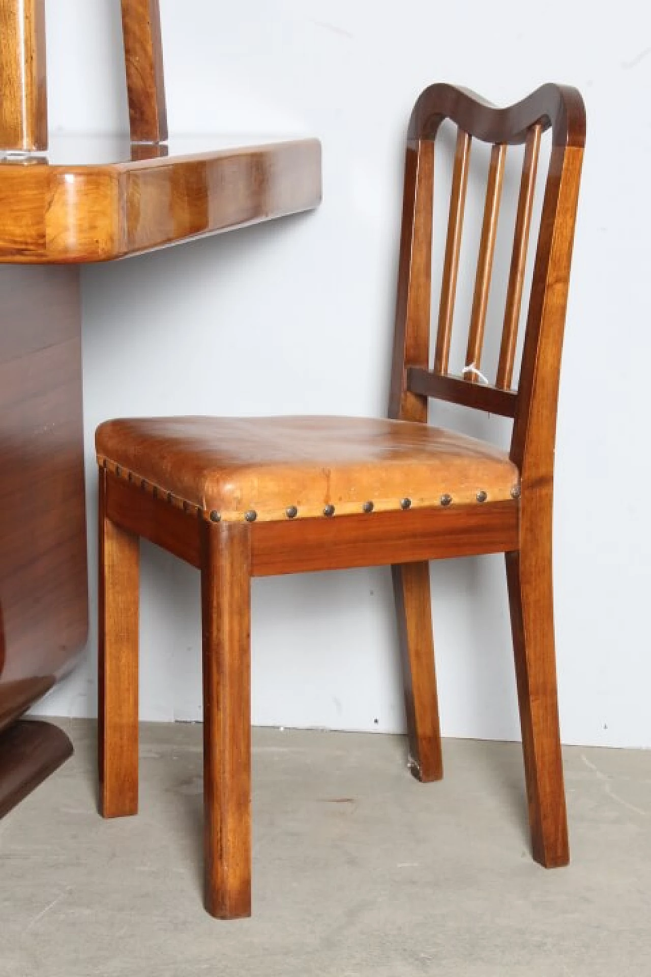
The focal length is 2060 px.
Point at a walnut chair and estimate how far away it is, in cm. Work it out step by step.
Position in the image: (365, 494)
Endpoints: (207, 904), (582, 102)
Apparent span = sqrt((582 - 207)**2 + (904 - 102)**2) = 885 px
True span ~ 98.1 cm
Distance = focal length * true span / apparent span = 2060 * 98.1 / 885 = 228.3 cm
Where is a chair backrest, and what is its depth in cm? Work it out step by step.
Position in the image: (544, 263)
Endpoints: (495, 108), (524, 480)
Apparent span = sqrt((524 - 495)**2 + (480 - 108)**2) = 373 px
True span ~ 43.1 cm
Distance = focal length * true span / apparent span = 2060 * 43.1 / 373 = 238.0 cm
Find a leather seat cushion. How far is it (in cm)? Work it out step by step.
Position in the image: (303, 463)
Endpoints: (98, 454), (518, 472)
Apparent span = sqrt((518 - 98)**2 + (472 - 454)**2) = 420 px
True span ~ 45.5 cm
Distance = focal length * true span / apparent span = 2060 * 45.5 / 420 = 223.2 cm
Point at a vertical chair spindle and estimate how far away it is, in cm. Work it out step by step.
Position in the image: (518, 259)
Endpoints: (503, 388), (534, 126)
Apparent span = sqrt((534 - 503)**2 + (388 - 126)**2) = 264 px
True span ~ 30.2 cm
Distance = focal length * true span / apparent span = 2060 * 30.2 / 264 = 235.7 cm
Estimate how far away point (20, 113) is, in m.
2.031
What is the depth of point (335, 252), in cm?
269.5
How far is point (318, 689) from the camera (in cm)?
281.6
